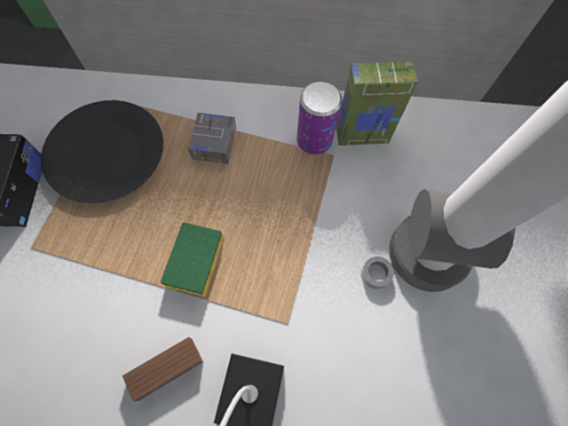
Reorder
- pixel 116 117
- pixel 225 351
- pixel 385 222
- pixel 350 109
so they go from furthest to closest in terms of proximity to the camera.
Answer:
1. pixel 116 117
2. pixel 385 222
3. pixel 350 109
4. pixel 225 351

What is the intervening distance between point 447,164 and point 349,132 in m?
0.192

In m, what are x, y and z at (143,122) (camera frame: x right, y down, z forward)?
(-0.256, -0.164, 0.727)

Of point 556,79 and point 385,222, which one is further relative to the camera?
point 556,79

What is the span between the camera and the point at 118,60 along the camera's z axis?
1.170 metres

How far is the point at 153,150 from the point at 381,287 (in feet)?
1.475

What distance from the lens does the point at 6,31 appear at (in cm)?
189.8

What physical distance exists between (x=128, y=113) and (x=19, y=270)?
12.65 inches

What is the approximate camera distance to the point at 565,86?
298mm

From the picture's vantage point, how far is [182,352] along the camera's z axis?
563mm

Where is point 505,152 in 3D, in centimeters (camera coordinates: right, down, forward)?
(20.4, -5.6, 36.8)

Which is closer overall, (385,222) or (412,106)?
(385,222)

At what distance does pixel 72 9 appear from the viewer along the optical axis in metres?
1.014

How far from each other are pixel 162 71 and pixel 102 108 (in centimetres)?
51.6

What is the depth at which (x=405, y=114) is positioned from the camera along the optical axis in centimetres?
76.2

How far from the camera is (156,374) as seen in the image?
55.2 cm

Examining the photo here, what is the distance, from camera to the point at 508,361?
59.3cm
